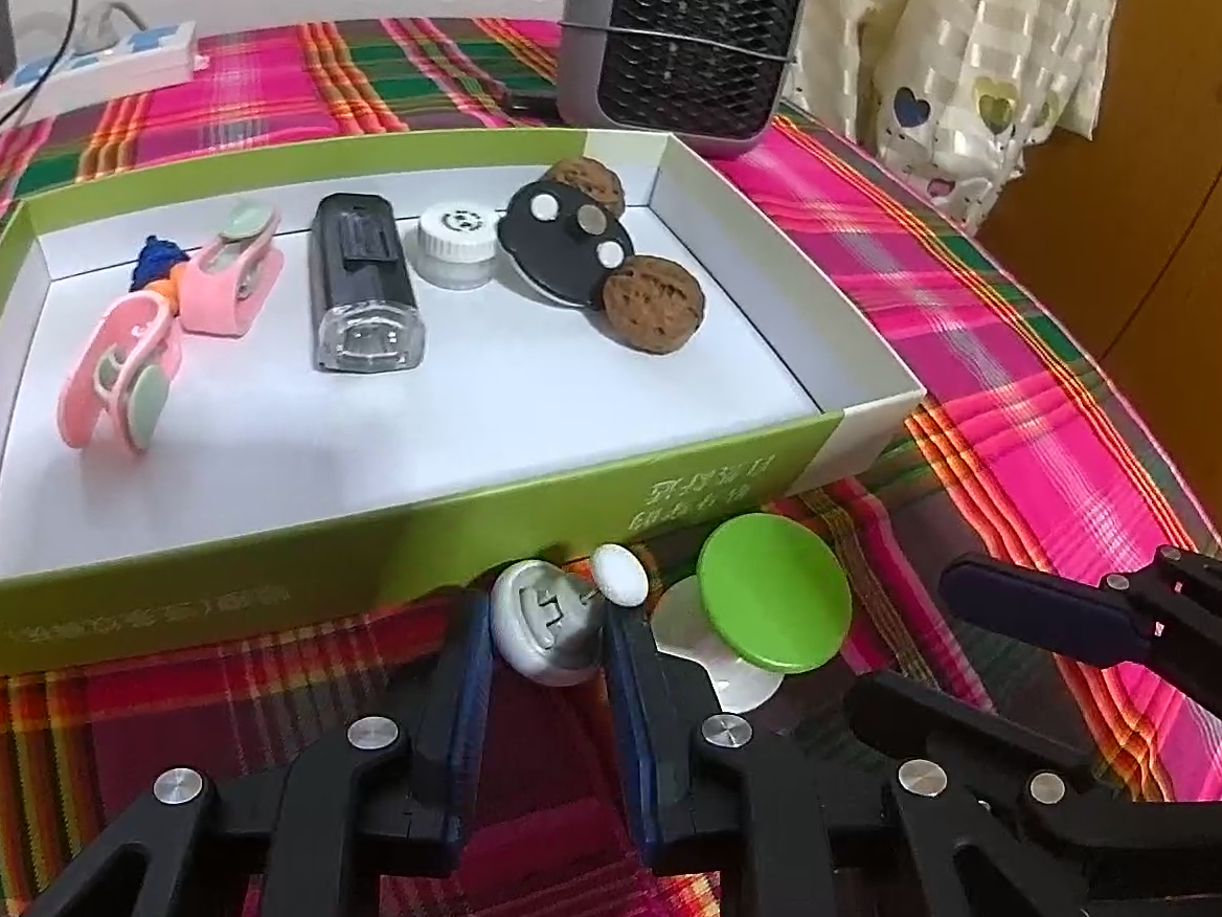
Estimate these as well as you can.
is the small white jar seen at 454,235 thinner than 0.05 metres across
Yes.
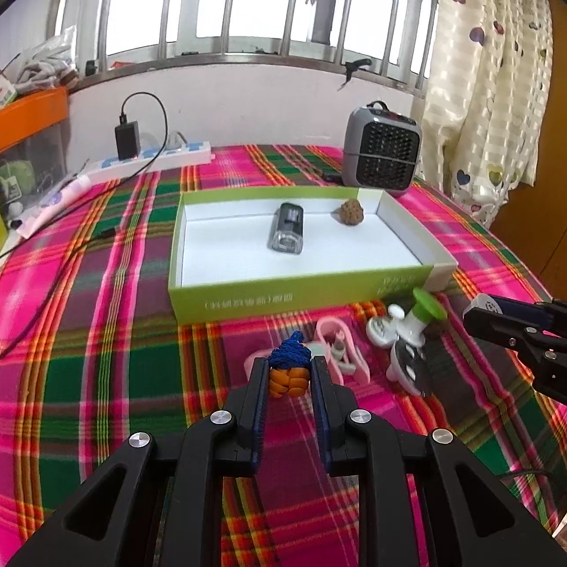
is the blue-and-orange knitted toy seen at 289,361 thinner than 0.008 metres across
No.
